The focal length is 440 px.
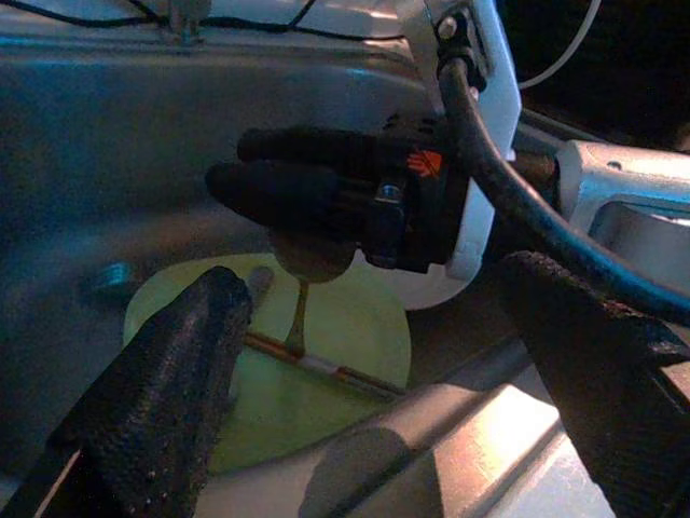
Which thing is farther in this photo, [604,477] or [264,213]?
[264,213]

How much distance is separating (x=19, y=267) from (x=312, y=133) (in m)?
0.29

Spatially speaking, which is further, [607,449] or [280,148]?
[280,148]

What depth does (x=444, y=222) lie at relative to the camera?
150mm

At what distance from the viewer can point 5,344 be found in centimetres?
30.2

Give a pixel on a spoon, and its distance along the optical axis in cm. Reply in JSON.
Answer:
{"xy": [303, 259], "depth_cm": 18.6}

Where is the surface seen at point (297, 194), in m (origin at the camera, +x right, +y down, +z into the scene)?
(-0.019, -0.024, 0.161)

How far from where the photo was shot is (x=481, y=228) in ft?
0.48

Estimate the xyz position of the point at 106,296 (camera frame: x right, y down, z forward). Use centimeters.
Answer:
(-21.0, 3.1, 37.4)

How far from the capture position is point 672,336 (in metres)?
0.07

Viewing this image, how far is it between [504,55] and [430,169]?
41mm

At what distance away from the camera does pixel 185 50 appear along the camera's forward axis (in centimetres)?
39.4

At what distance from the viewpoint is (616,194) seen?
0.15 meters

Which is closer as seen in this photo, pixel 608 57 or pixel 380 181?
pixel 380 181

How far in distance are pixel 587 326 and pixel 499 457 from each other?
71 mm

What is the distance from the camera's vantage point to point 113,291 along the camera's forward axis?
0.38 metres

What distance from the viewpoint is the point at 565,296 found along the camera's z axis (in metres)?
0.08

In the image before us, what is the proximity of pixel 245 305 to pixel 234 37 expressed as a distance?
443mm
